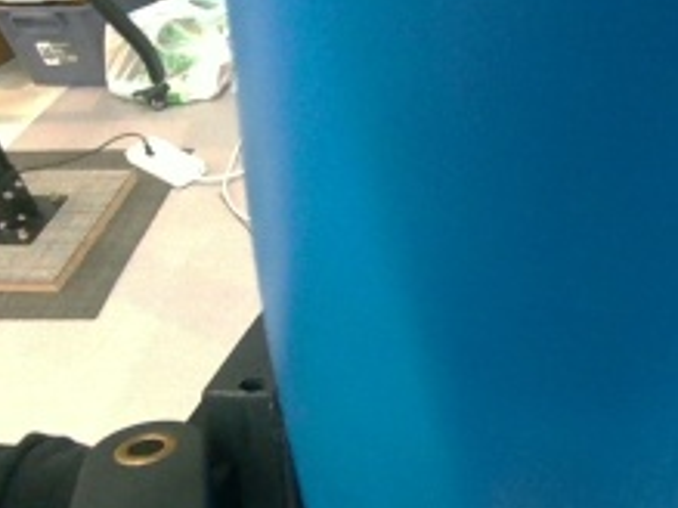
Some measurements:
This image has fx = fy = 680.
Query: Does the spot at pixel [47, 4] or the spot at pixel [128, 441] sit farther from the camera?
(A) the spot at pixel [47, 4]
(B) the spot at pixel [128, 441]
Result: (A) the spot at pixel [47, 4]
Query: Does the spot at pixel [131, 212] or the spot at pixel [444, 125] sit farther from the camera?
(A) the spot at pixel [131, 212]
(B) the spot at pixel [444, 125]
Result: (A) the spot at pixel [131, 212]
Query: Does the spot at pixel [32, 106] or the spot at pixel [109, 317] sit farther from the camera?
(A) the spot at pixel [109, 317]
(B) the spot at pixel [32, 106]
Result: (B) the spot at pixel [32, 106]
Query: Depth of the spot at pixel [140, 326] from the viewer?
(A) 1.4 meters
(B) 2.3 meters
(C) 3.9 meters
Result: (A) 1.4 meters
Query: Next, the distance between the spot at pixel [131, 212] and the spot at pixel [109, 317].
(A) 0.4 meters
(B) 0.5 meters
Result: (A) 0.4 meters
